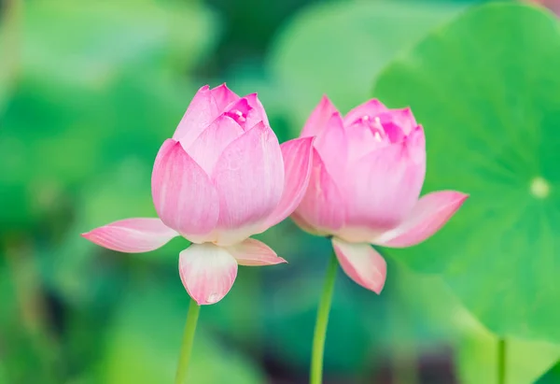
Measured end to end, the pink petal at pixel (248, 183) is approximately 8.7 centimetres.
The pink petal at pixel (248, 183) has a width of 5.0 centimetres.
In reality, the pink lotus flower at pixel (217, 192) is 13.0 centimetres wide.
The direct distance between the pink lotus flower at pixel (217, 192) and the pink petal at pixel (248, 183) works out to 2.3 centimetres.
